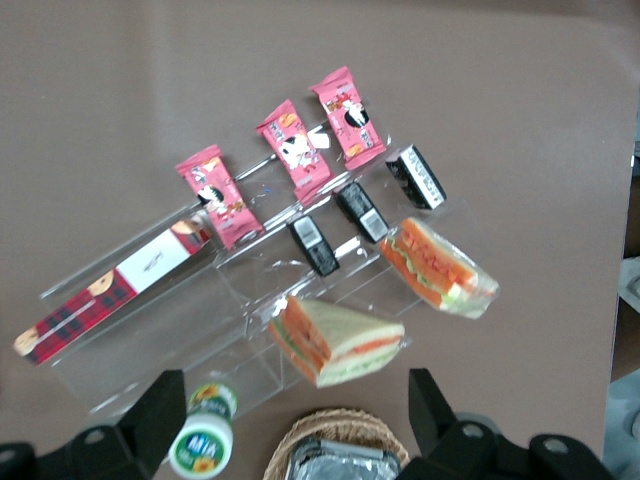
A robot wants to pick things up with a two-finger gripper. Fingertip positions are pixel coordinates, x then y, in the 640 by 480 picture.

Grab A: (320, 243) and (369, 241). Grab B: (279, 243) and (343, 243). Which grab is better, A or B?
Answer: B

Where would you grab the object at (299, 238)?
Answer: [[293, 254], [330, 231]]

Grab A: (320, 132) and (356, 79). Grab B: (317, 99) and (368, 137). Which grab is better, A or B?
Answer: A

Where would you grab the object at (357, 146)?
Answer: [[321, 138], [367, 106]]

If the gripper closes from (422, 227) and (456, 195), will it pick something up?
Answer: No

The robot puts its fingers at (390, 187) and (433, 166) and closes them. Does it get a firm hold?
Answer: Yes

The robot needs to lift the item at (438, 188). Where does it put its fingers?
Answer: [[385, 192], [440, 168]]

